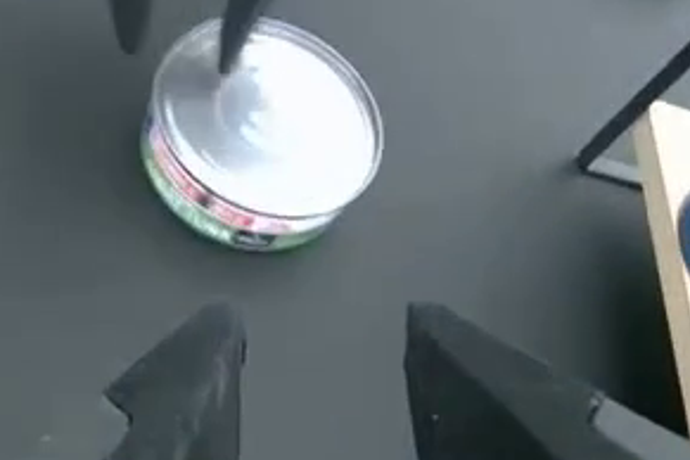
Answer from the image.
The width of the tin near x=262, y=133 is 0.083 m.
